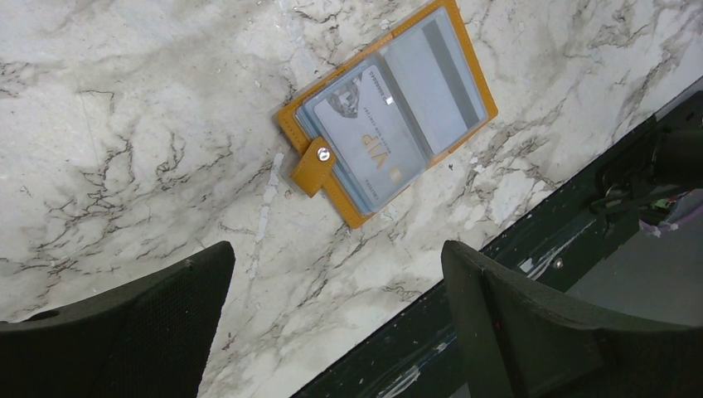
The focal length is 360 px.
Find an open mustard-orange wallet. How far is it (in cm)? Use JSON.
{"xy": [312, 172], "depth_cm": 23.7}
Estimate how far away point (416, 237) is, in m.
0.305
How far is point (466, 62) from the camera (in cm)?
27.2
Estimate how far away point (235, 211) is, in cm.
23.8
